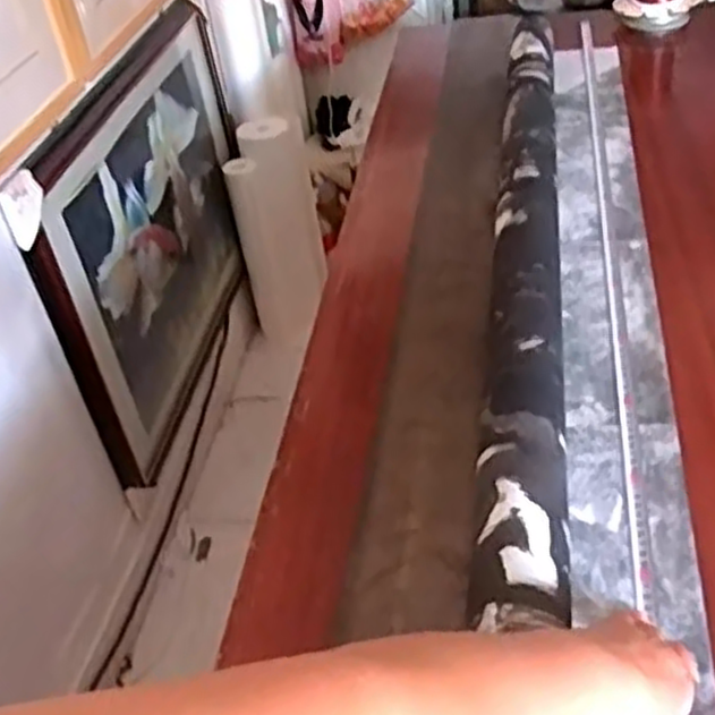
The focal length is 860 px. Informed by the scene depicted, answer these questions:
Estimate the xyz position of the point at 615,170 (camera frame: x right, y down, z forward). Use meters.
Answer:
(0.357, -0.259, 1.180)

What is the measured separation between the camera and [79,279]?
1497mm

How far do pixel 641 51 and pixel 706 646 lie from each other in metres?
1.338

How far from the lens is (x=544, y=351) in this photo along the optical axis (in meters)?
0.781

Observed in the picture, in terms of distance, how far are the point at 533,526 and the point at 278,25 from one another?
206.9 centimetres

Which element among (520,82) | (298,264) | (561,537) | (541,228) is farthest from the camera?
(298,264)

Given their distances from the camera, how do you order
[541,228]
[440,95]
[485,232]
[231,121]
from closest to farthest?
[541,228]
[485,232]
[440,95]
[231,121]

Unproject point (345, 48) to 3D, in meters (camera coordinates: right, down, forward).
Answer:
(-0.035, -0.882, 2.439)

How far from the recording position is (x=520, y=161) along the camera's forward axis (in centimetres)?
107.4

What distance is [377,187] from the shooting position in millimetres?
1231

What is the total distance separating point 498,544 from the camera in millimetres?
618

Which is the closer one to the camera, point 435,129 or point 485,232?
point 485,232

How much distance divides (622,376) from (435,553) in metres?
0.278

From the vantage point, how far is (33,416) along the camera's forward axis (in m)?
1.385

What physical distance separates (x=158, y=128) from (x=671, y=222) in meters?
1.148

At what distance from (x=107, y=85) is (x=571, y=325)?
3.430 ft

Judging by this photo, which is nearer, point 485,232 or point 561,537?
point 561,537

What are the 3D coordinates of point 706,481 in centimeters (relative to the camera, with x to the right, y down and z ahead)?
(29.6, 10.5, 72.3)

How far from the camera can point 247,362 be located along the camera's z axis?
7.965 feet

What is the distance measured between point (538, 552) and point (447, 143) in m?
0.895

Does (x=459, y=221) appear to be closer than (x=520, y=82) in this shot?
Yes

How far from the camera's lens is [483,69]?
1577 millimetres

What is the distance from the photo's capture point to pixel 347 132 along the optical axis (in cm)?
262.2
